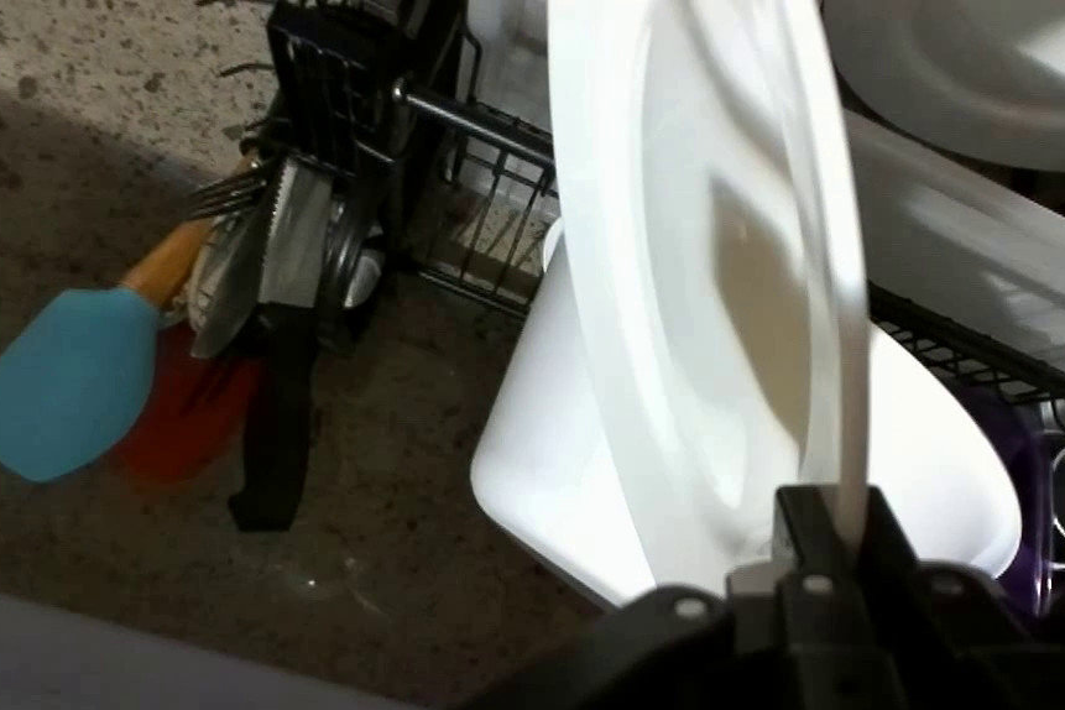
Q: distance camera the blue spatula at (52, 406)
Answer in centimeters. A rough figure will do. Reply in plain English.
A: In this image, the depth of the blue spatula at (52, 406) is roughly 40 centimeters.
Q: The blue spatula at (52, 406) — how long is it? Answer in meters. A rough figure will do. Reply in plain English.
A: At its longest, the blue spatula at (52, 406) measures roughly 0.14 meters.
